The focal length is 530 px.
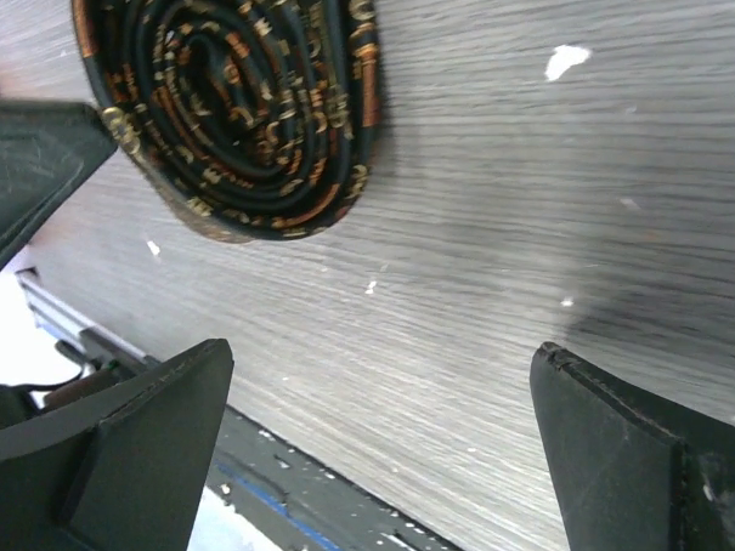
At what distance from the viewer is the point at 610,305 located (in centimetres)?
13.5

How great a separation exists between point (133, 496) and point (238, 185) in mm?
96

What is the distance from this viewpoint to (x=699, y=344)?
12.3 centimetres

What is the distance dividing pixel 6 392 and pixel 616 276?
16.43 inches

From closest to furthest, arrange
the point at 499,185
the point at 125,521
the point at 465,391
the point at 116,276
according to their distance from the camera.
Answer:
the point at 125,521, the point at 499,185, the point at 465,391, the point at 116,276

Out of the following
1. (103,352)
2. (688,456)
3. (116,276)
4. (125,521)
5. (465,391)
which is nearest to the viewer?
(688,456)

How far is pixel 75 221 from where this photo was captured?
1.377 feet

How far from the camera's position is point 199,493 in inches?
4.97

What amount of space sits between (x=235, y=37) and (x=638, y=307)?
0.140 metres

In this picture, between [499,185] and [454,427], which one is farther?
[454,427]

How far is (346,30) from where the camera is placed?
0.155 meters

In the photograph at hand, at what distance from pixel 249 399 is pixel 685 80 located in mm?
273

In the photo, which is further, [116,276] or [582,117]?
[116,276]

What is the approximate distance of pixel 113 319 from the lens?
44.4cm

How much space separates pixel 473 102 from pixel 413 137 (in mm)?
24

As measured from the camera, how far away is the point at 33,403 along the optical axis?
400mm

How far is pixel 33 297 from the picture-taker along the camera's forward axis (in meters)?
0.635

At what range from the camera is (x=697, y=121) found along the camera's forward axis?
0.108 m

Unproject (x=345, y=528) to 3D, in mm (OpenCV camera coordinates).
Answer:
(-12, 139, 285)

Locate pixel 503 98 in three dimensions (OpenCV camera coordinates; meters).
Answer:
(0.036, -0.046, 0.137)

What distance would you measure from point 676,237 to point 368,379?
136mm

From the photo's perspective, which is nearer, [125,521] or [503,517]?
[125,521]

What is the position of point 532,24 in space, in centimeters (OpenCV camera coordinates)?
(4.0, -6.0, 12.5)
